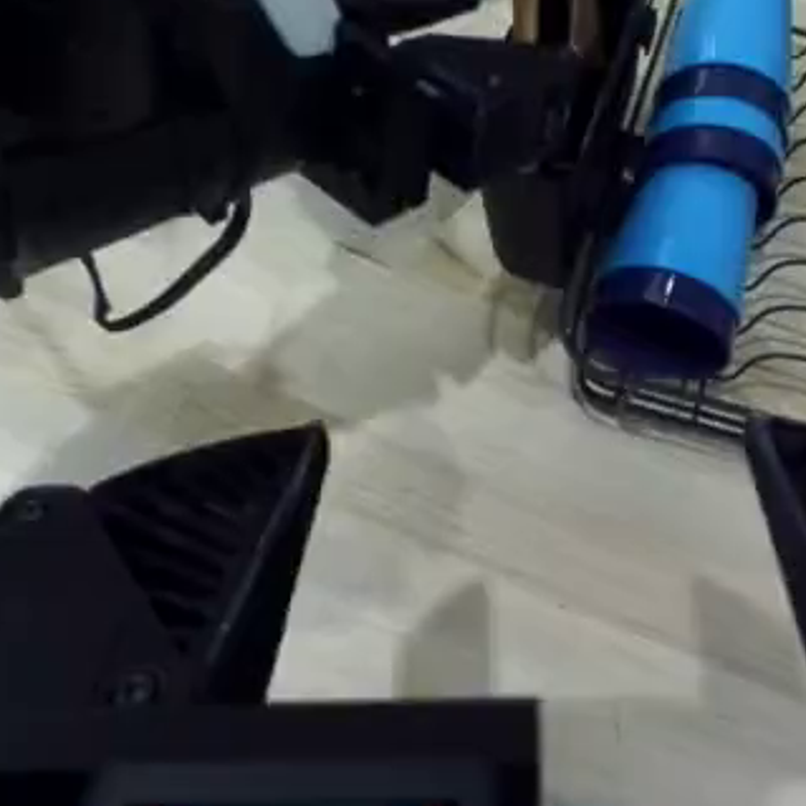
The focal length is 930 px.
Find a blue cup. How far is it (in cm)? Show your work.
Pixel: (668, 296)
Endpoints: (646, 142), (780, 181)
Size in pixels = √((780 − 646)² + (181 − 142)²) = 140 px
Actual size ≈ 7.0 cm
Distance = focal length × actual size ÷ size in pixels = 930 × 7.0 ÷ 140 = 46.5 cm
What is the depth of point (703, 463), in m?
0.497
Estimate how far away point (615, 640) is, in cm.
46.3
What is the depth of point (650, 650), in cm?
46.3
